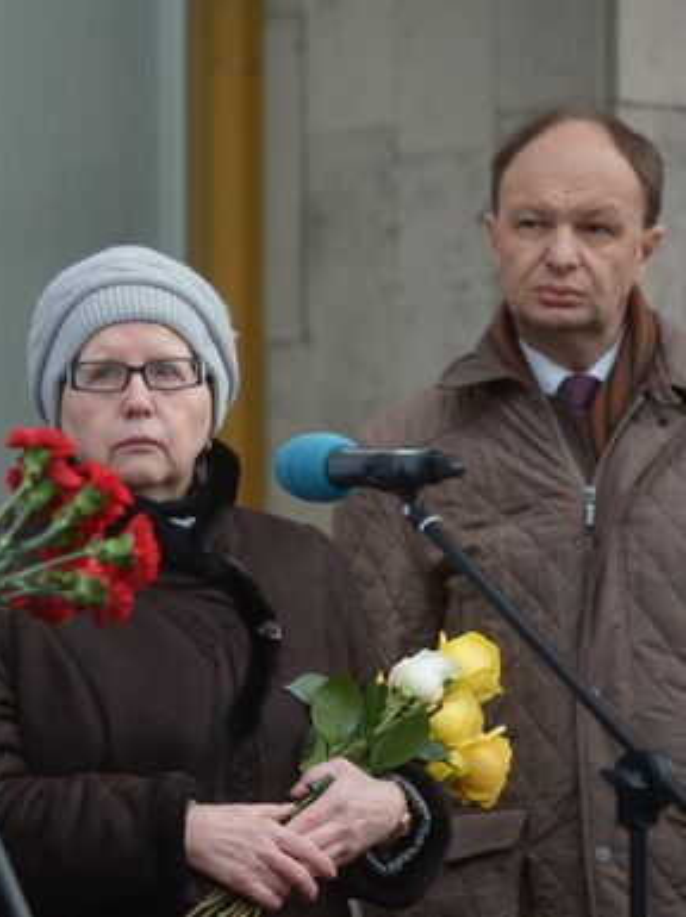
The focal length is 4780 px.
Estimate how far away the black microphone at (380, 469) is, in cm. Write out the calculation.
Edge pixels: (271, 468), (464, 468)
Real span across the line of sight ~ 27.8 cm
Span in pixels = 464 - 271 = 193 px
Depth = focal length * real span / span in pixels = 4780 * 27.8 / 193 = 688.5 cm
